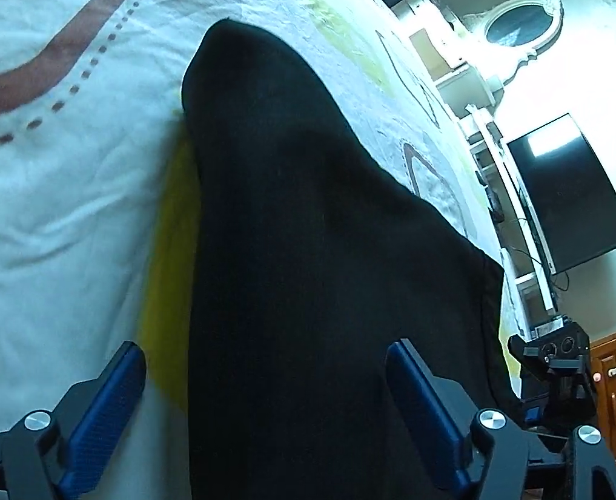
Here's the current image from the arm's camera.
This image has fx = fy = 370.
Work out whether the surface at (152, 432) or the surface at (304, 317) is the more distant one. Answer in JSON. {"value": "surface at (304, 317)"}
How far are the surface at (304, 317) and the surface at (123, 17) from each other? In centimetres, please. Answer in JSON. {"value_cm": 18.0}
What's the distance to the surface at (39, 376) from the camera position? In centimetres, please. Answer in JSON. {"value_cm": 8.0}
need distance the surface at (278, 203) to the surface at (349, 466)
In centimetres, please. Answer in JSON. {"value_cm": 10.0}
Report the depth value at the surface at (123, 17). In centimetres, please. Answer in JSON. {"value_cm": 15.4}
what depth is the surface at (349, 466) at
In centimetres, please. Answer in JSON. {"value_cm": 11.9}
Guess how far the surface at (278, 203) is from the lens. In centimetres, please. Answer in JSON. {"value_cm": 13.4}
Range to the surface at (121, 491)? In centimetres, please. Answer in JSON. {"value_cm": 8.4}
